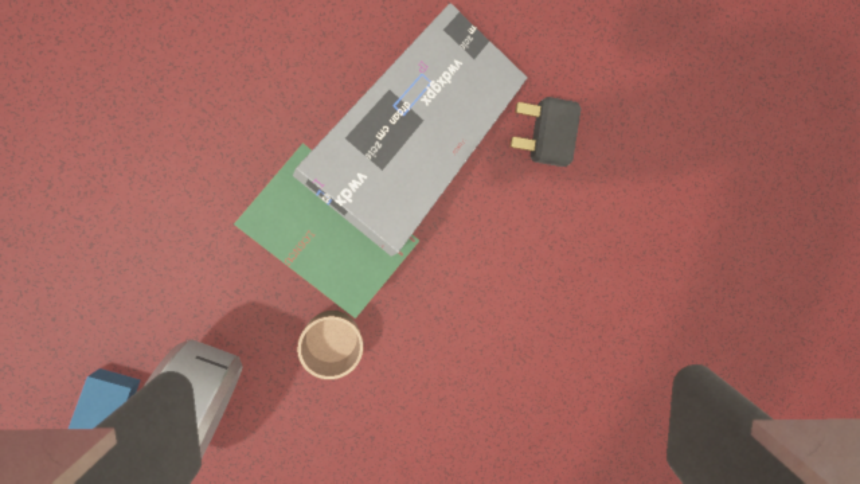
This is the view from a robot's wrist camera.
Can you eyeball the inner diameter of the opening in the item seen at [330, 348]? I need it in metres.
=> 0.03
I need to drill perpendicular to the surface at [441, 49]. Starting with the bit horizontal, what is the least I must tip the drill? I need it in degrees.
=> 69
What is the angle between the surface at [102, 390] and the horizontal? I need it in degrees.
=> 0
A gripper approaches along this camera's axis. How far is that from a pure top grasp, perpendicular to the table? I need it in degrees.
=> 11
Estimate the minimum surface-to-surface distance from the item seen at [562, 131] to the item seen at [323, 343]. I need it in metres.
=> 0.15
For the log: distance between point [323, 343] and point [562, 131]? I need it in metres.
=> 0.20
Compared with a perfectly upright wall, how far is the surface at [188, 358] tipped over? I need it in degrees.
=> 17
